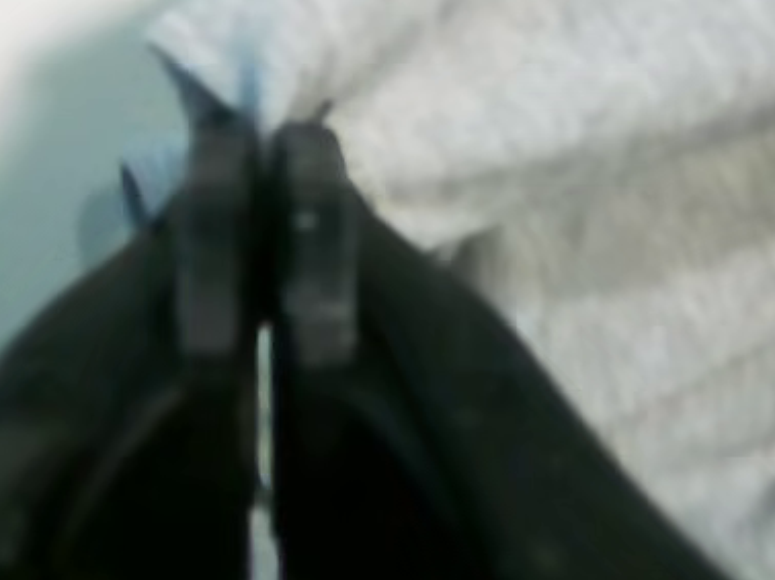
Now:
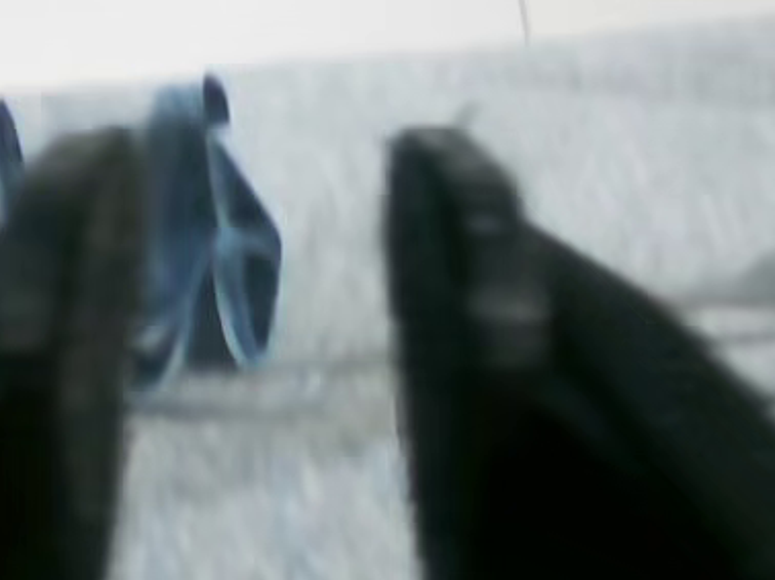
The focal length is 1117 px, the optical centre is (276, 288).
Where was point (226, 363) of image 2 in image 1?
hidden
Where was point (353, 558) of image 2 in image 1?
hidden
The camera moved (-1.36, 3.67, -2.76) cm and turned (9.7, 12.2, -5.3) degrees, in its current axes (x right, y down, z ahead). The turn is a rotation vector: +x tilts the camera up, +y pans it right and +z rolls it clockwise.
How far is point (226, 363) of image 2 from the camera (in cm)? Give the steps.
In image 1: hidden, so can't triangulate
Estimated depth ≈ 22.7 cm
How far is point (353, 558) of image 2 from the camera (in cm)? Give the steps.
In image 1: hidden, so can't triangulate
Estimated depth ≈ 24.0 cm
